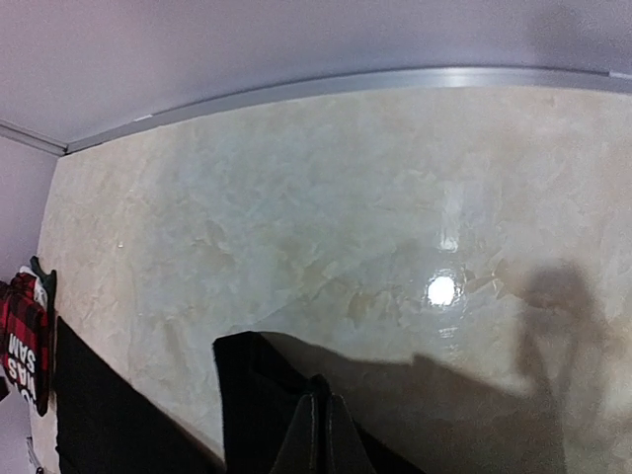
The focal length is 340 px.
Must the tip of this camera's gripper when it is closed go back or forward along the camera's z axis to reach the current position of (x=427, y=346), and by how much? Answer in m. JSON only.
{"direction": "forward", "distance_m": 0.074}

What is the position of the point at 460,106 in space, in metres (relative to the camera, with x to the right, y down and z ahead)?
(0.086, -0.078, 0.181)

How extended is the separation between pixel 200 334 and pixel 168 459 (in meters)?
0.134

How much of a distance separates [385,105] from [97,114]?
41.0 cm

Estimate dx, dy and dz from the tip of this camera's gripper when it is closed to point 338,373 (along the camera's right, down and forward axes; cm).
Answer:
(1.1, 2.9, 9.5)

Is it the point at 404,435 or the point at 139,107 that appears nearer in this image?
the point at 404,435

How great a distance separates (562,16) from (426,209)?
13.9 centimetres

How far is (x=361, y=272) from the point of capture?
0.636 ft

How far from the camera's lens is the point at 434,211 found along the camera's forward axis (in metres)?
0.179

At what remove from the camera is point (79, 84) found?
301 mm

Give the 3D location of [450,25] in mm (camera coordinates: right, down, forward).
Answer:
(78, -123, 160)

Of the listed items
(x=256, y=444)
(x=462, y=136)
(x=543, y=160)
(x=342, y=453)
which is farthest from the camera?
(x=256, y=444)

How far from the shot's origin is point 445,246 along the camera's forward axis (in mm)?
173

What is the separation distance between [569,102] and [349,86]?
150 mm

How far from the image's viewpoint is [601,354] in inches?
4.69

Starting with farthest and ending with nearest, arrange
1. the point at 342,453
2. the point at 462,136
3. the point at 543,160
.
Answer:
the point at 462,136
the point at 543,160
the point at 342,453

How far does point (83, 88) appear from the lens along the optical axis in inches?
12.20

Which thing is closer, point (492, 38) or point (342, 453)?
point (342, 453)

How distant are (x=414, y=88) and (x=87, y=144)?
55.5 centimetres

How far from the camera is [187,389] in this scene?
24.7 cm

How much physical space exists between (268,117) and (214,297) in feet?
0.485

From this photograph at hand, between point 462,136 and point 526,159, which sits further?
point 462,136

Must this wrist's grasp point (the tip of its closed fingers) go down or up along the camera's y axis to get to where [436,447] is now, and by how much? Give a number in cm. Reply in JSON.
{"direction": "down", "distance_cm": 6.2}

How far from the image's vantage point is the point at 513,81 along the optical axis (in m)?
0.168

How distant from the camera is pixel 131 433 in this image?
0.899 feet

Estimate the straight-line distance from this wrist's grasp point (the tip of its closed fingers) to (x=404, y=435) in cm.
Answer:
10.1

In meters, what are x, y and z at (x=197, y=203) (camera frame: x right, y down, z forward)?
(-0.103, -0.028, 0.278)
